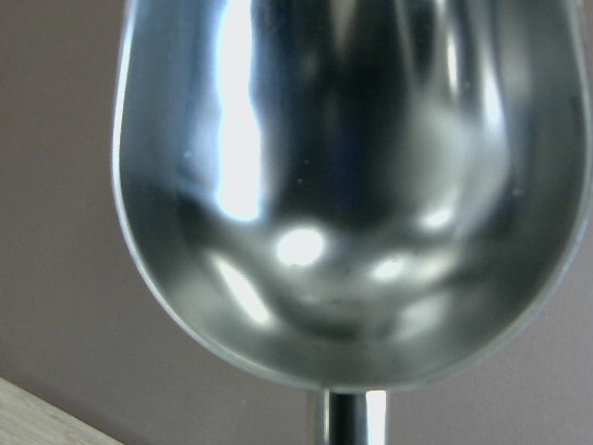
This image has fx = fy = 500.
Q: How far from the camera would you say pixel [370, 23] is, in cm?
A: about 11.2 centimeters
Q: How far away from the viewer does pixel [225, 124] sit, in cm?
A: about 10.8 centimeters
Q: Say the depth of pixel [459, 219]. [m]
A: about 0.103 meters
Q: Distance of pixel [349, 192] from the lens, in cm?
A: about 10.6 centimeters
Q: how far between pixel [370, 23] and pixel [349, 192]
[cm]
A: about 3.8 centimeters
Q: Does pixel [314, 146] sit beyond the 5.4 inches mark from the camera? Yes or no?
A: no
